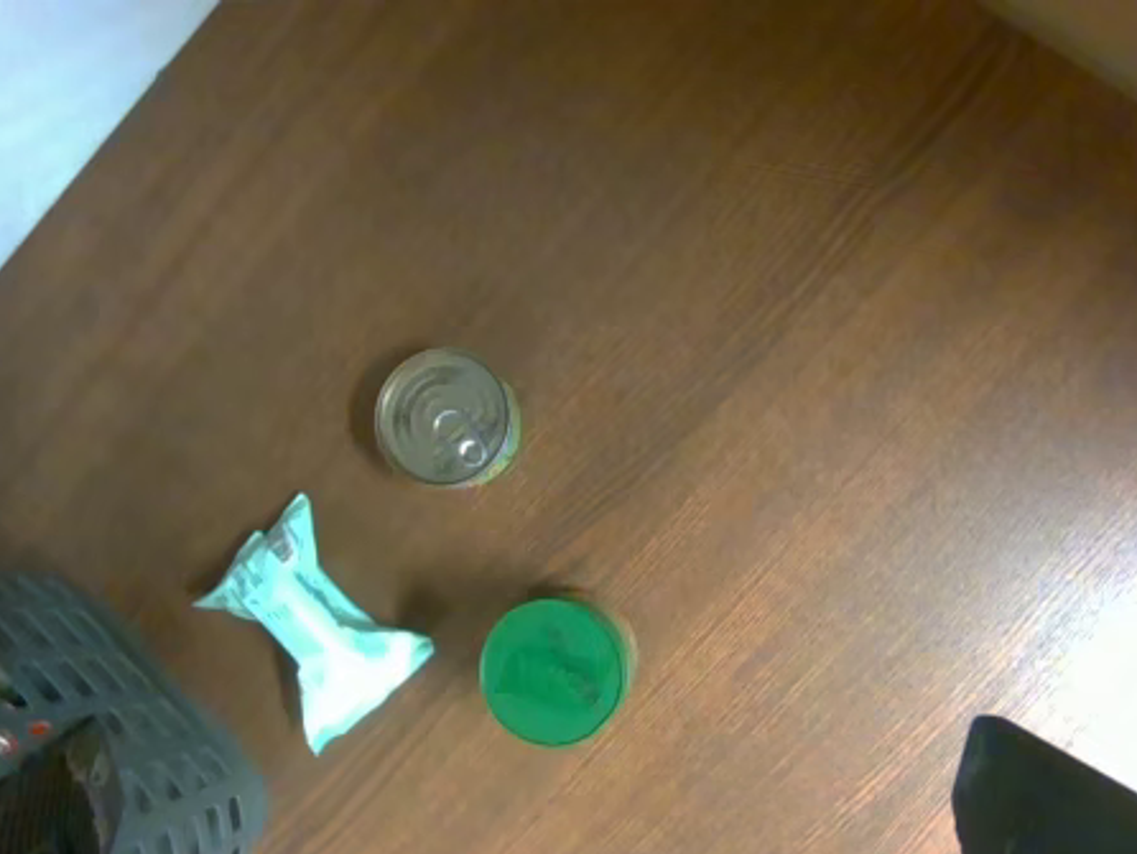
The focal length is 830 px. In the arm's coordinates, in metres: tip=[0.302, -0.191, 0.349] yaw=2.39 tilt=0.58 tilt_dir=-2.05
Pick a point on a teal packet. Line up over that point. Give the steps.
Teal packet: at (358, 658)
Going straight down, the gripper lands at: (659, 608)
Gap right in the image ≈ -0.157 m
Gap up in the image ≈ -0.027 m
Image right, in the arm's axes = (cos(yaw), sin(yaw)) = (cos(2.39), sin(2.39)) = (-0.731, 0.683)
Image up, in the arm's axes = (-sin(yaw), cos(yaw)) = (-0.683, -0.731)
Move = gap right · image right + gap up · image up = -0.157 · (-0.731, 0.683) + (-0.027) · (-0.683, -0.731) = (0.133, -0.087) m
Target = tip + move = (0.302, -0.191) + (0.133, -0.087) = (0.435, -0.278) m
Distance to move = √(0.133² + (-0.087)²) = 0.159 m
Lined up to begin with (within 0.02 m)? 0.159 ≥ 0.02, so no
